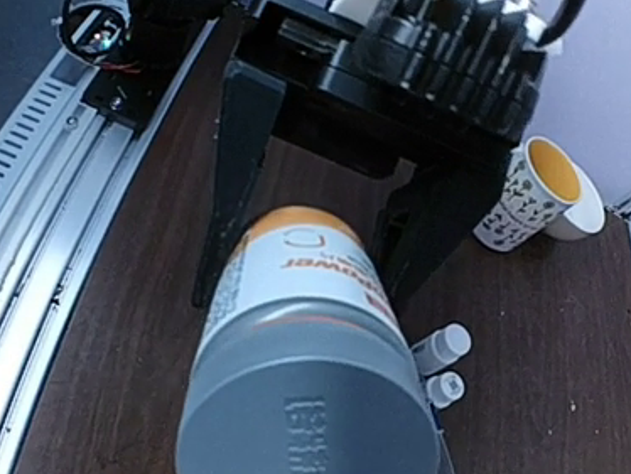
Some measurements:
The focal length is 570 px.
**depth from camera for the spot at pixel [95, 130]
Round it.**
Estimated at 49 cm.

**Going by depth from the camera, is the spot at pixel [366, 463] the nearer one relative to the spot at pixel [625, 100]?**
Yes.

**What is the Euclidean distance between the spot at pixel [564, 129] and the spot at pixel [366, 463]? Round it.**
It's about 82 cm.

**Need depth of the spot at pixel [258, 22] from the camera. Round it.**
The spot at pixel [258, 22] sits about 17 cm away.

